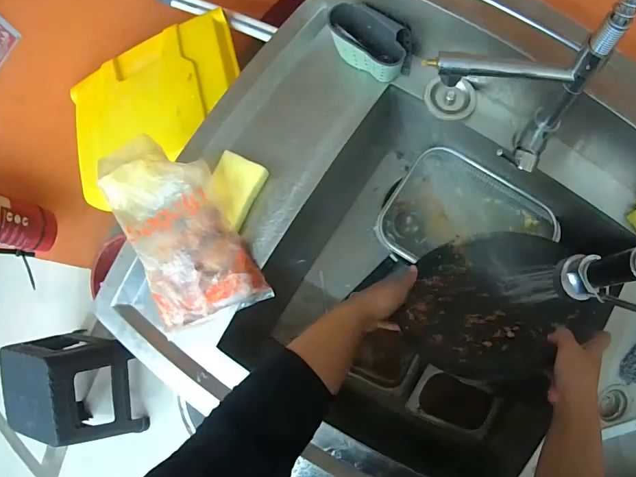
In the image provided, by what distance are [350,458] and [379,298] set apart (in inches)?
9.69

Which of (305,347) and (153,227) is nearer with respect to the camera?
(305,347)

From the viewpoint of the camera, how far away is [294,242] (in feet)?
3.010

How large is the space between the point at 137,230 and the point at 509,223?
649 mm

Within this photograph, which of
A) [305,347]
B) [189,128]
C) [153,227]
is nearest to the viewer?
[305,347]

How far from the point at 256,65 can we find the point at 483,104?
38.8 cm

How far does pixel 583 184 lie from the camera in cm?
56.1

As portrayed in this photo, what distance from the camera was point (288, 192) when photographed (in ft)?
2.082

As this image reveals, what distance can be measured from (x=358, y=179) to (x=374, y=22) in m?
0.380

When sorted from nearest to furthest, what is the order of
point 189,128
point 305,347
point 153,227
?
1. point 305,347
2. point 153,227
3. point 189,128

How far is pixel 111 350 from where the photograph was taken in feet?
4.114

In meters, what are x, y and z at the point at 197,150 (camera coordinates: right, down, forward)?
(-0.200, -0.138, 0.658)

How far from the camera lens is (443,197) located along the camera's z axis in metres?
0.763

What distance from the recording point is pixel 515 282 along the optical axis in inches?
22.61

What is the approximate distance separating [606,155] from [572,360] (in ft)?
1.217

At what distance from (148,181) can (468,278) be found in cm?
52.6

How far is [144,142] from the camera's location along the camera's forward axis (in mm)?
606

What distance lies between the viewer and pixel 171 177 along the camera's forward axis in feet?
1.891

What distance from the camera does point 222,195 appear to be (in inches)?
24.86

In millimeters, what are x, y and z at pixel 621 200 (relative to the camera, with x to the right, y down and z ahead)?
(480, -57, 543)

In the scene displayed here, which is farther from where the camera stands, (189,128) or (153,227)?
(189,128)

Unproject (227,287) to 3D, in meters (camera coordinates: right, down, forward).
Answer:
(-0.132, 0.070, 0.595)
